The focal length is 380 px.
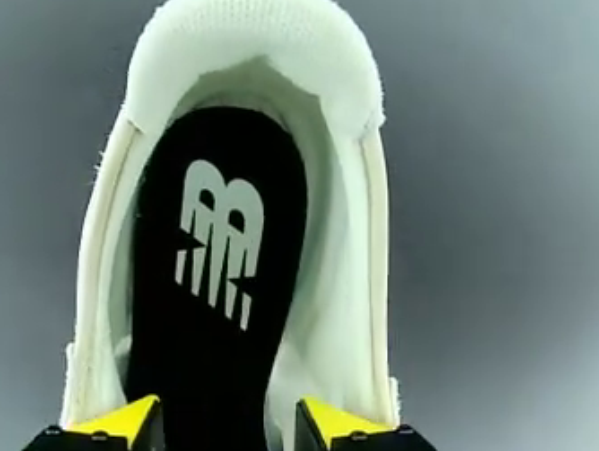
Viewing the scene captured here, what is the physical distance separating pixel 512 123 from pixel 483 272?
90mm

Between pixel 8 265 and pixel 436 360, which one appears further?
pixel 436 360

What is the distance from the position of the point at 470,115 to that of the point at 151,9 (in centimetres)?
17.5

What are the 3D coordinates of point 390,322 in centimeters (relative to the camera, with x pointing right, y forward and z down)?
(4.9, 19.2, 5.0)

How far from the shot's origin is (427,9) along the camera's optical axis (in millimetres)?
181

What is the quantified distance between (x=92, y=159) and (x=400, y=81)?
0.157 metres

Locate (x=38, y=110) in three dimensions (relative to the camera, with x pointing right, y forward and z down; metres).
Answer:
(-0.125, 0.148, -0.060)

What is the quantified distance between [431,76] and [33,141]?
0.207 metres

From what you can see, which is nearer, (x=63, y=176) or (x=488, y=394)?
(x=63, y=176)

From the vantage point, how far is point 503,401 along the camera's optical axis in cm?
21.7

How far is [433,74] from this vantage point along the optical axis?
185 millimetres

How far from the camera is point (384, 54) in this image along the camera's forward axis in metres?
0.179

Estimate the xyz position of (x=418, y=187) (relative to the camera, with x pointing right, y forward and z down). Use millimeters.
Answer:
(62, 188, -20)

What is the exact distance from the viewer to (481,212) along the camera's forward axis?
197mm

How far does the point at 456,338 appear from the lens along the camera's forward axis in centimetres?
20.2

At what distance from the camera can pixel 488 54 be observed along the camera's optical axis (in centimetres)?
19.1

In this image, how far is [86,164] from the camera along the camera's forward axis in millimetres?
156

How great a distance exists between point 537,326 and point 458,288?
0.083 meters

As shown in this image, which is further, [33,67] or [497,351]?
[497,351]

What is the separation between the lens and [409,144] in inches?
7.29

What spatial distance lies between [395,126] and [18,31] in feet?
0.669
